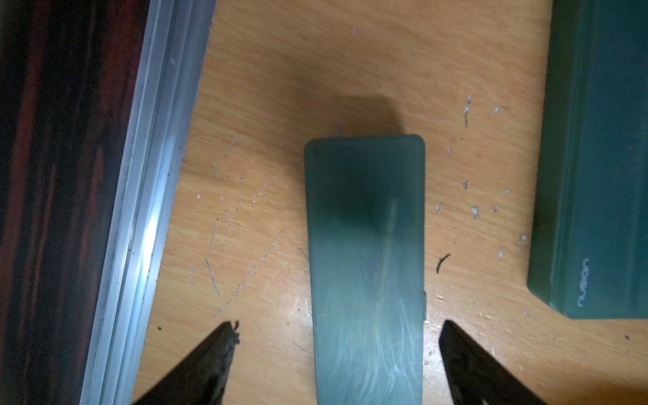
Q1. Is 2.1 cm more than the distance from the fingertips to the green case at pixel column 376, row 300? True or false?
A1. false

